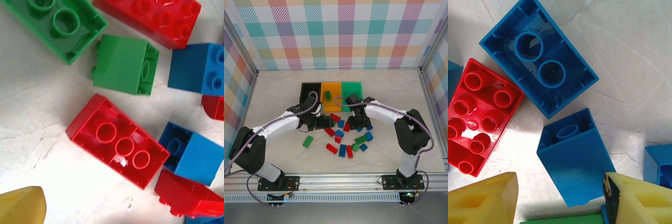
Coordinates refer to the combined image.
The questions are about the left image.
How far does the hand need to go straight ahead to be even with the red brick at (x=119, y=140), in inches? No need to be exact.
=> 2 inches
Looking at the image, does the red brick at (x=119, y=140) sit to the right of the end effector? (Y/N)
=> N
